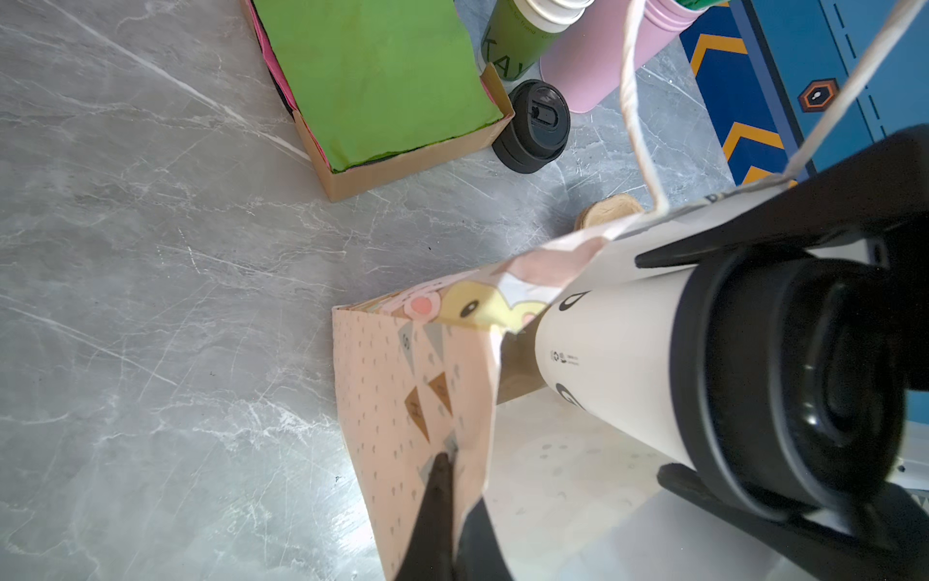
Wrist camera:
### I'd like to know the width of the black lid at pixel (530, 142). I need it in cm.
6.9

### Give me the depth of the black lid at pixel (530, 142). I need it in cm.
37.0

